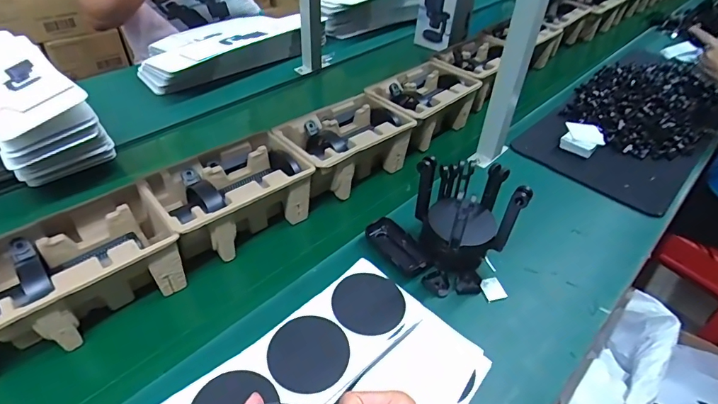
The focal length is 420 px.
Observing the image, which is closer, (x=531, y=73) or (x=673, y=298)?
(x=531, y=73)

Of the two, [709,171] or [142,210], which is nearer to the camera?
[142,210]

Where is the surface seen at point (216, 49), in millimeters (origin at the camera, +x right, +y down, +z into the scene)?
(-353, -375, 1041)

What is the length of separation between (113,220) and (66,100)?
12.82 inches

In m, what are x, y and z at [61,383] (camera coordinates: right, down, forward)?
(-0.375, 0.230, 0.533)

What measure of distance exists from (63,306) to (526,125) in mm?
938

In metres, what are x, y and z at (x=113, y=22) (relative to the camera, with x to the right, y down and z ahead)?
(-0.725, -0.531, 1.246)

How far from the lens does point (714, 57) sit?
1.03 meters

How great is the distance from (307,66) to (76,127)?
57.7 cm

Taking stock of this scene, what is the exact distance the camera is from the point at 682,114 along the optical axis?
1016 millimetres

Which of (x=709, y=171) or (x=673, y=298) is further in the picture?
(x=673, y=298)

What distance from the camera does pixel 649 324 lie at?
85.3cm

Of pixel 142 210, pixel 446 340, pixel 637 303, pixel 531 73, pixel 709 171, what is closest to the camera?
pixel 446 340

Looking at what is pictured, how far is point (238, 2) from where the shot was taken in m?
1.30

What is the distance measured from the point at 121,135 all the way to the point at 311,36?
563 millimetres

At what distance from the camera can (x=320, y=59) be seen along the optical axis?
1.13m

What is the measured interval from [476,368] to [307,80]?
92.5 centimetres

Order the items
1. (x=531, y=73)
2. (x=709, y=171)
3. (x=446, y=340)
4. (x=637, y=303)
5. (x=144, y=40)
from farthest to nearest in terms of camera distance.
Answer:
(x=144, y=40), (x=531, y=73), (x=709, y=171), (x=637, y=303), (x=446, y=340)

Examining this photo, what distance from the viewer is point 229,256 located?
644 millimetres

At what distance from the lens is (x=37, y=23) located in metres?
1.50

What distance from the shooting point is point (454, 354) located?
0.54 m

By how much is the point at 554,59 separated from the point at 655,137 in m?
0.47

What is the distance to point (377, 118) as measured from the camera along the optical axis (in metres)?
0.80
